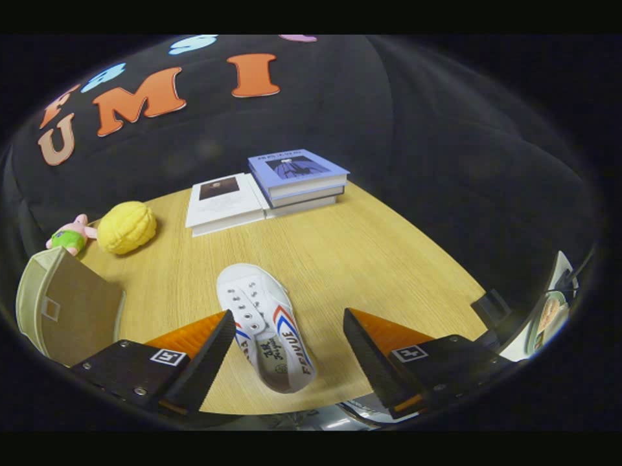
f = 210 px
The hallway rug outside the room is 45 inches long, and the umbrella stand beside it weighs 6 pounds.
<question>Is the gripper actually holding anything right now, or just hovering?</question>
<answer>It doesn't appear to be holding anything; its jaws are open on either side of a white shoe.</answer>
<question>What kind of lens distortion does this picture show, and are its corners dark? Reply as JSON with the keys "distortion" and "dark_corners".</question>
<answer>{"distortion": "fisheye", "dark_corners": true}</answer>
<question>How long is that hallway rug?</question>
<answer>45 inches</answer>
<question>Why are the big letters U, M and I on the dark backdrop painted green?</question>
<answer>They aren't green; those letters are in orange and tan tones.</answer>
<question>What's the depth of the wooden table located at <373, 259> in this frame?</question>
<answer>around 326 millimetres</answer>
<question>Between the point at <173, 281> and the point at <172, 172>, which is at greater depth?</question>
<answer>the point at <172, 172></answer>
